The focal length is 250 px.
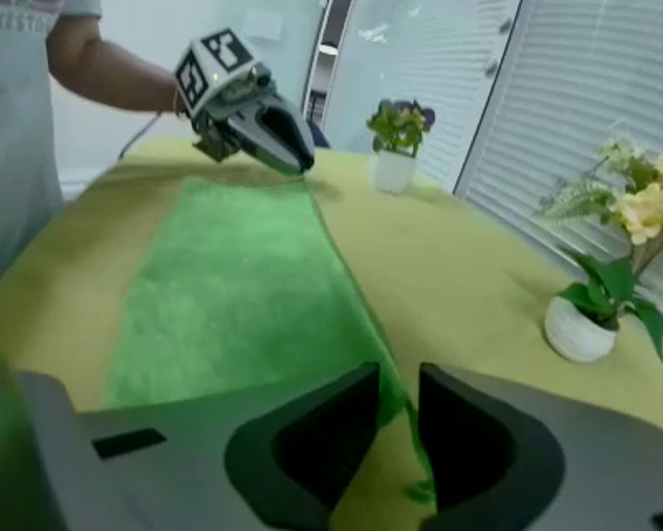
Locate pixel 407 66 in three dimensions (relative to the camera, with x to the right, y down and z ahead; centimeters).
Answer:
(19.4, -58.7, 57.9)

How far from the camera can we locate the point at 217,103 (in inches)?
9.82

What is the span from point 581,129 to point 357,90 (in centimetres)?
91.4

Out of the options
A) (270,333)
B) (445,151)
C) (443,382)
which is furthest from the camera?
(445,151)

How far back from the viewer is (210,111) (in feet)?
0.803

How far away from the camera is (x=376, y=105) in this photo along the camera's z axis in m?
0.762

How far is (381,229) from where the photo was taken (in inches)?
10.56

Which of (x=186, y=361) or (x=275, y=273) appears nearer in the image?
(x=186, y=361)

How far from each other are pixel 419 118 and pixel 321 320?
1.074 ft

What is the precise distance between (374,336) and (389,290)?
50mm

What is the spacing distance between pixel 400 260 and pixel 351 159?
0.380 meters

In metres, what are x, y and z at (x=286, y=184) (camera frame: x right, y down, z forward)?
(-0.063, -0.108, 0.335)

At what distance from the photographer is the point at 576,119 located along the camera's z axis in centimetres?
20.7

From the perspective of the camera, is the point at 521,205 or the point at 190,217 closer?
the point at 190,217

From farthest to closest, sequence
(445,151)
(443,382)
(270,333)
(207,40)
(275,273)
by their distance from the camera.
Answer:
(445,151) → (207,40) → (275,273) → (270,333) → (443,382)

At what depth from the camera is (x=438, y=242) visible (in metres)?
0.263

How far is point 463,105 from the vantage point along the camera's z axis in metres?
0.410

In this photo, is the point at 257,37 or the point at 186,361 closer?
the point at 186,361

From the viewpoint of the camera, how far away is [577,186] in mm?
193

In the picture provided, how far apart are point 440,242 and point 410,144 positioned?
0.184m

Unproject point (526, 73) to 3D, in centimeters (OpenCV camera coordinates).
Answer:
(31.2, -32.9, 26.3)

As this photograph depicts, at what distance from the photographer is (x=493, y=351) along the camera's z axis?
143mm

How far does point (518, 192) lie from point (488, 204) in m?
0.066
